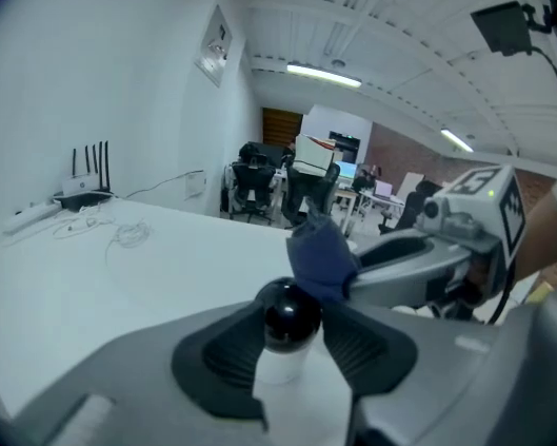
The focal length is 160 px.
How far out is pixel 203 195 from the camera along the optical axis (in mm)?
1459

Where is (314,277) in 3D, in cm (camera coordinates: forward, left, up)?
(10.0, -2.3, -3.6)

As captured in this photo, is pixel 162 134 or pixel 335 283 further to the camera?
pixel 162 134

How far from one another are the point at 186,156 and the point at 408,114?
430.2 centimetres

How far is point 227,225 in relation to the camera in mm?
472

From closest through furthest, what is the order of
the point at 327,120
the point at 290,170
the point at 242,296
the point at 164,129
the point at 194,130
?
the point at 242,296, the point at 164,129, the point at 194,130, the point at 290,170, the point at 327,120

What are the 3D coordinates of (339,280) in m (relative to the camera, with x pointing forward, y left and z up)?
(0.098, -0.040, -0.039)

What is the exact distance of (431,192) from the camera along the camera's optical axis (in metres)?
1.154

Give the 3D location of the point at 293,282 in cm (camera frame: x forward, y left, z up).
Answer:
(10.7, -1.0, -4.2)

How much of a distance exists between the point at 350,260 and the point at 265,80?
4029mm

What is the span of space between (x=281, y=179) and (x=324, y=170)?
1.034 metres

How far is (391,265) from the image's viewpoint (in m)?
0.097

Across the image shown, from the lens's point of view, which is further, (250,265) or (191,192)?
(191,192)

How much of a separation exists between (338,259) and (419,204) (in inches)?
70.46

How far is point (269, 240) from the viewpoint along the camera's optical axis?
1.391 feet

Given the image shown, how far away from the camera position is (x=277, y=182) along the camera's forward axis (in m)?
2.248

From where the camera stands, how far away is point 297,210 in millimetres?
1544

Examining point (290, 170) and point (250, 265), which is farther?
point (290, 170)

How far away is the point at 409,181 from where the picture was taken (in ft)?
14.252

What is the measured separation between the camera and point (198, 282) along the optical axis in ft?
0.812

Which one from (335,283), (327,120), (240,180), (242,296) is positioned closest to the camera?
(335,283)

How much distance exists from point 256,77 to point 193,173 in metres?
3.059

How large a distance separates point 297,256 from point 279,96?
14.001ft
